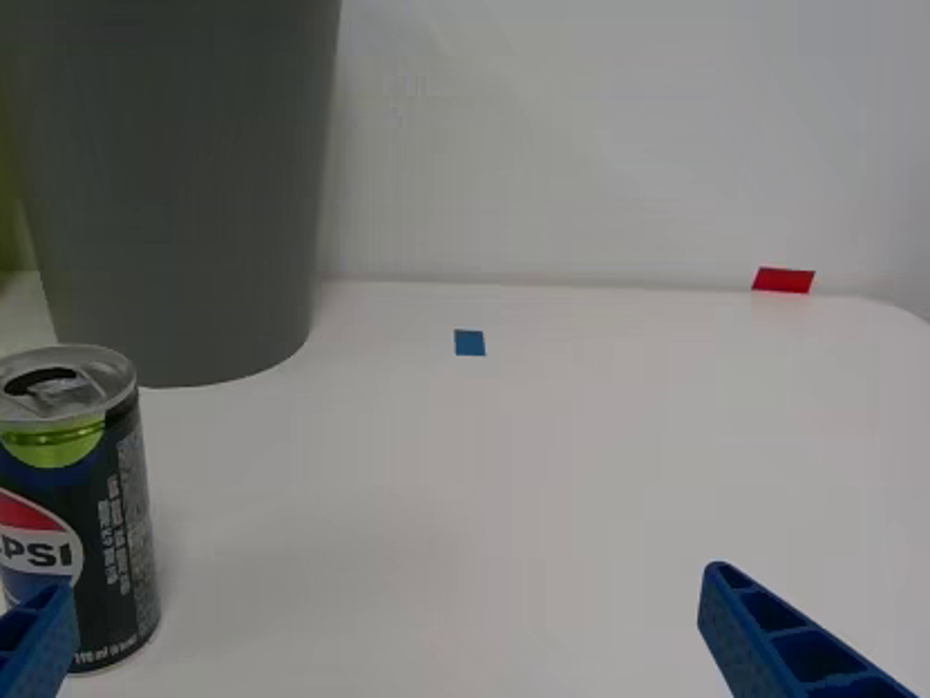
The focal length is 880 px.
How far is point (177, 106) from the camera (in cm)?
41.4
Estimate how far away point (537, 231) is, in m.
0.64
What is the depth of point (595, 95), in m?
0.60
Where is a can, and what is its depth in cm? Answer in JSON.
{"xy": [68, 506], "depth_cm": 27.1}
